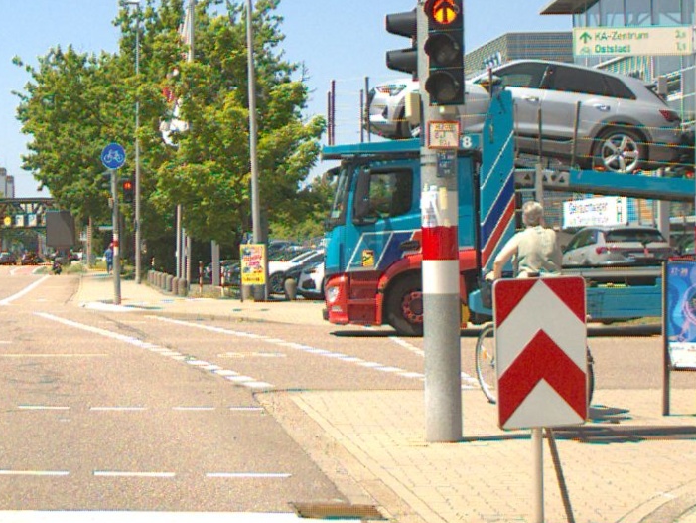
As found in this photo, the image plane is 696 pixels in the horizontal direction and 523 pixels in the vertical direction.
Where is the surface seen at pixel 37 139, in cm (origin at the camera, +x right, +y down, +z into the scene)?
(-1391, -523, 7097)

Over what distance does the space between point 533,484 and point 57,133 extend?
62573mm

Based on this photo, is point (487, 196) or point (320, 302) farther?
point (320, 302)

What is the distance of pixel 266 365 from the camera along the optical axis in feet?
63.5

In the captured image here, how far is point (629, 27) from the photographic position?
1429 cm

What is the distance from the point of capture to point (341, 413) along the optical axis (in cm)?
1420

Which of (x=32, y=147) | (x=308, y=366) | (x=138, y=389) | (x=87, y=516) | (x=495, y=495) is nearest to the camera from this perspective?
(x=87, y=516)

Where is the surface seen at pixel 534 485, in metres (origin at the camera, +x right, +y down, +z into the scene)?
(1.15, 1.33, 10.24)

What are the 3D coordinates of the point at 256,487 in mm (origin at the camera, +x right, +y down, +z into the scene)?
(-569, 1338, 9981)

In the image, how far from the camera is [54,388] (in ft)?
53.4

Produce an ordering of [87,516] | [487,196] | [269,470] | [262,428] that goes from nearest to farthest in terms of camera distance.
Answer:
[87,516] < [269,470] < [262,428] < [487,196]

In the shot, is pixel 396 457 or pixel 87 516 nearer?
pixel 87 516

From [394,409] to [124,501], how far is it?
18.0 feet

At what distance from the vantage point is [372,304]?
2467cm

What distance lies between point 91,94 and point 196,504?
62.2m

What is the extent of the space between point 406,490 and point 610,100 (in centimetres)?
1591

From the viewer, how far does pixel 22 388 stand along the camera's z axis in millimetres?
16282

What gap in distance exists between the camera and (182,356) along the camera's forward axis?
20667 millimetres

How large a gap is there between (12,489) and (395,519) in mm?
2433

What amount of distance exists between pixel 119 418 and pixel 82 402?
126 cm

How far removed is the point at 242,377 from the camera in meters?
17.8

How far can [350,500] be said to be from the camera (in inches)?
381

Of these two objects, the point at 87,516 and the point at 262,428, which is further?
the point at 262,428
